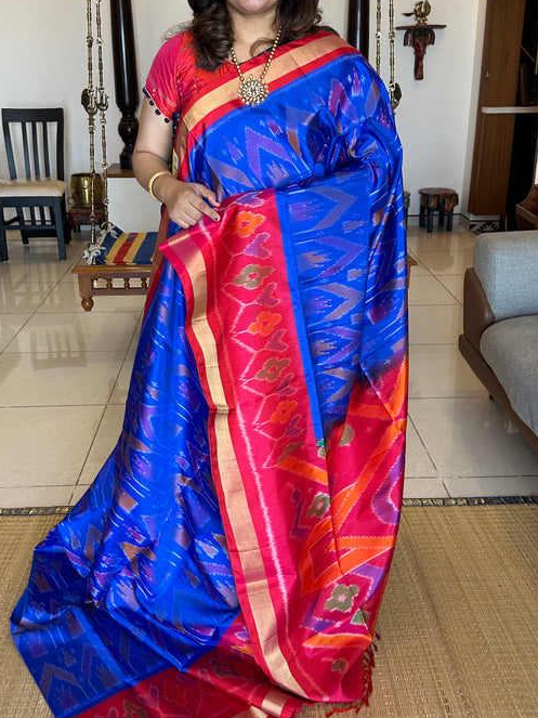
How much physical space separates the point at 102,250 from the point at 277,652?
7.67ft

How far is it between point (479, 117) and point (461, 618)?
438 centimetres

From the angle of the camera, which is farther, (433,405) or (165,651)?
(433,405)

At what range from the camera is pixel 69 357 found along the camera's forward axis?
3263 millimetres

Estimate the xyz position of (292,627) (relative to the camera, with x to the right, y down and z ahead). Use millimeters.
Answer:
(47, 536, 1499)

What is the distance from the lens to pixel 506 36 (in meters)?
4.97

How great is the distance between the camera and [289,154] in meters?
1.37

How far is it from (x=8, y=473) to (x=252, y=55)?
157 cm

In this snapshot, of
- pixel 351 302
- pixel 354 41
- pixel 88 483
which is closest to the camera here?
pixel 351 302

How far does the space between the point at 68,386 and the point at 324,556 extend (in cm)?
174

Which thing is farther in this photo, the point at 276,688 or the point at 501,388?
the point at 501,388

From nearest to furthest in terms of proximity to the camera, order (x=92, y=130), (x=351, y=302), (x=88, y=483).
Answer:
1. (x=351, y=302)
2. (x=88, y=483)
3. (x=92, y=130)

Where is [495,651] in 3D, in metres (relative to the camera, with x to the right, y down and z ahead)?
(0.49, 0.63, 1.64)

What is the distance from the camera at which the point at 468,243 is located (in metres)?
5.18

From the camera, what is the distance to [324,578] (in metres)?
1.53

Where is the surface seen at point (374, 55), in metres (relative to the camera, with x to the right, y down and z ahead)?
(0.77, -2.22, 5.25)

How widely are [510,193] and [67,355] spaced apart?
3.80 m

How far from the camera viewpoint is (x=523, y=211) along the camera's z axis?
159 inches

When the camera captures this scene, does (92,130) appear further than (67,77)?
No

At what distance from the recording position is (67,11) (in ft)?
16.4

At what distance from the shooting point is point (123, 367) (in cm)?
314

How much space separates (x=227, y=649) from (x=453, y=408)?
1486mm

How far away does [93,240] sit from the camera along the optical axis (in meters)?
3.14
